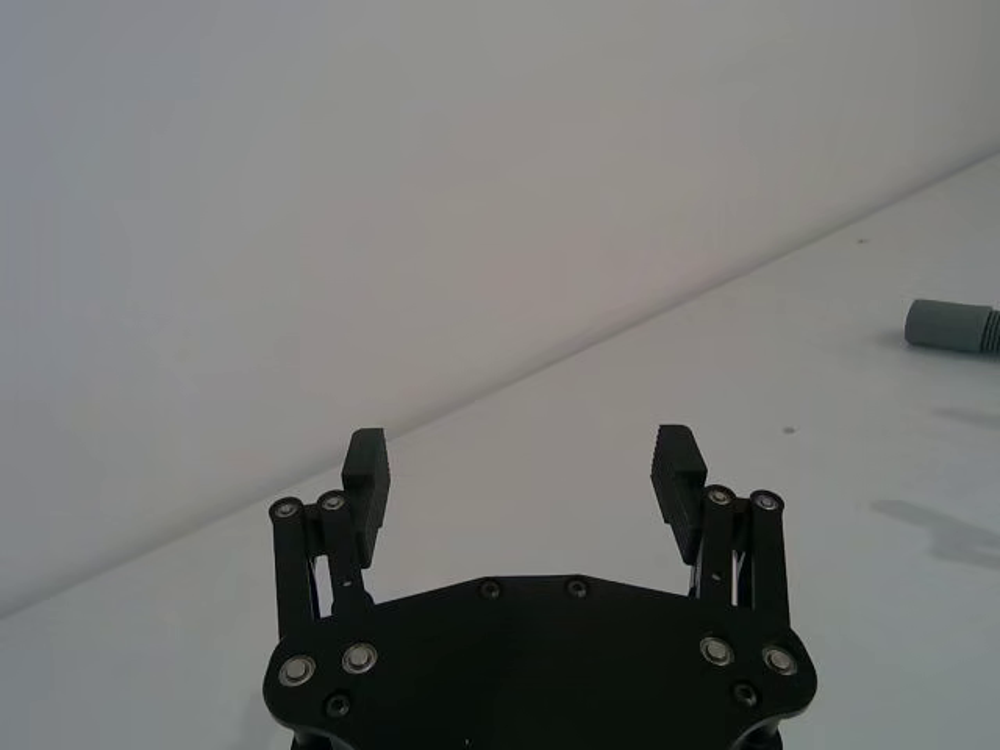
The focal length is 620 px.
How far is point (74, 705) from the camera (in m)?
0.29
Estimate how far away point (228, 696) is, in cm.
28.2
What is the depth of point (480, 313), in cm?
43.4
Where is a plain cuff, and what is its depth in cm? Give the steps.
Location: (952, 327)
Edge pixels: (950, 351), (955, 303)
Size in the image = √((955 - 950)² + (351 - 303)²) = 48 px
Actual size ≈ 3.0 cm
Distance = focal length · actual size / size in the image = 620 · 3.0 / 48 = 38.8 cm
